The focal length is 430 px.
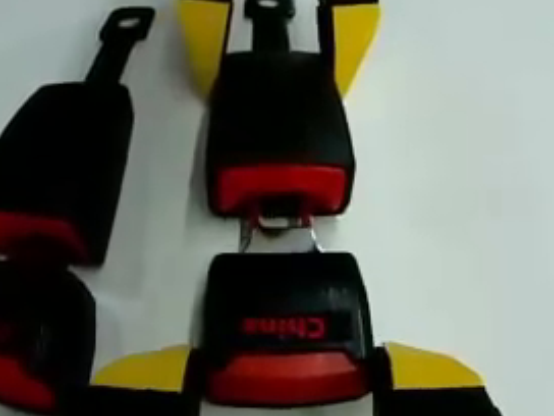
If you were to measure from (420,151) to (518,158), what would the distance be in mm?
54

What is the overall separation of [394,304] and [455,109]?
0.359 feet

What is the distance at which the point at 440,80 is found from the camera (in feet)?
0.696

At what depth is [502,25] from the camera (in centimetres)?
24.6

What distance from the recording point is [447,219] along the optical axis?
0.170 meters

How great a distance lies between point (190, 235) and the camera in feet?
0.531

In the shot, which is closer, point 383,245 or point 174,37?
point 383,245

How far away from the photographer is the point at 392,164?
0.183 meters

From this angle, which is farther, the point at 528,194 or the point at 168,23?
the point at 168,23

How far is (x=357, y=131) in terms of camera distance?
0.191 metres

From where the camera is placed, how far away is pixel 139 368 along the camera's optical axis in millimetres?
93

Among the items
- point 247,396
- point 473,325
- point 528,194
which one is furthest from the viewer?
point 528,194

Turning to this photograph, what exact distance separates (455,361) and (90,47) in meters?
0.227

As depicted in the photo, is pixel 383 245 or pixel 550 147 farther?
pixel 550 147

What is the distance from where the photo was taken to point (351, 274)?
0.128 m

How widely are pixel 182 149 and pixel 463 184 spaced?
12.4 centimetres

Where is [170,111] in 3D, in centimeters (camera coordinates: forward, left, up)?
(19.2, 5.0, 4.4)

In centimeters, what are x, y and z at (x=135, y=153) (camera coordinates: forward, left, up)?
(17.9, 6.1, 2.2)

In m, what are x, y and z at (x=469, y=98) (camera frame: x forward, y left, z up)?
(0.207, -0.102, 0.055)

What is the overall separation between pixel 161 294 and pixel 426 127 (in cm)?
13.9

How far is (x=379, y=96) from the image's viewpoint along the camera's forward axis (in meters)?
0.203

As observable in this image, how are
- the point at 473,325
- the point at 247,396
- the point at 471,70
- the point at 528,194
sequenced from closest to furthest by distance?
the point at 247,396, the point at 473,325, the point at 528,194, the point at 471,70

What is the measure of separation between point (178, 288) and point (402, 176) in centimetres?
10.3
